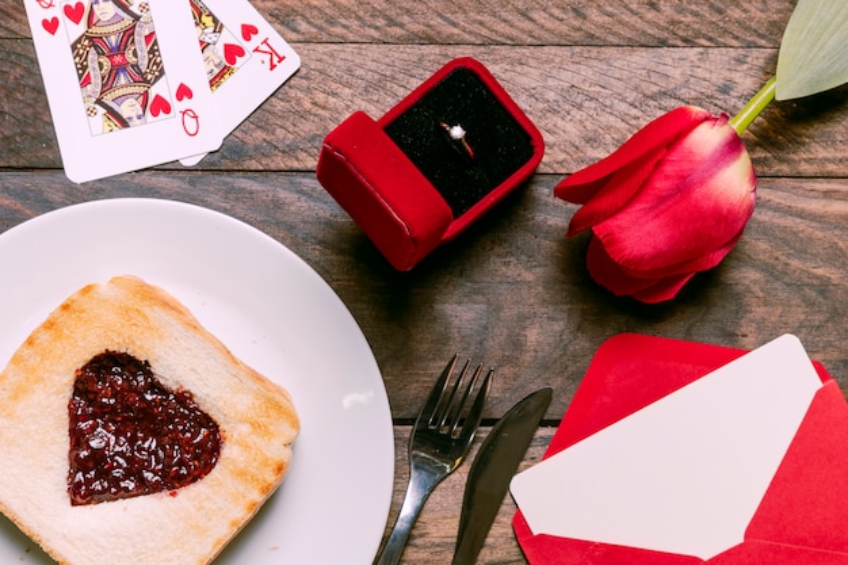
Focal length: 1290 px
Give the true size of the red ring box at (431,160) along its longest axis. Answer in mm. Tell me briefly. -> Maybe 74 mm.
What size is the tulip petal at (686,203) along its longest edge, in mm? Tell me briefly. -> About 62 mm.
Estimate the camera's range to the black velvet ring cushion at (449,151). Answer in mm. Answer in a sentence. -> The black velvet ring cushion at (449,151) sits about 480 mm away.
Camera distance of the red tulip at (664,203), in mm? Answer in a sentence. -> That's 470 mm.
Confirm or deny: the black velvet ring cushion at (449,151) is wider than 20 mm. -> yes
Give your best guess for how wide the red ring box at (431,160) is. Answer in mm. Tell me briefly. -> Around 52 mm, I'd say.
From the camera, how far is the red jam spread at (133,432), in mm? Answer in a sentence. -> I'd estimate 471 mm.
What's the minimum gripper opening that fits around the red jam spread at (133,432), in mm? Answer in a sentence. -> I'd say 58 mm.
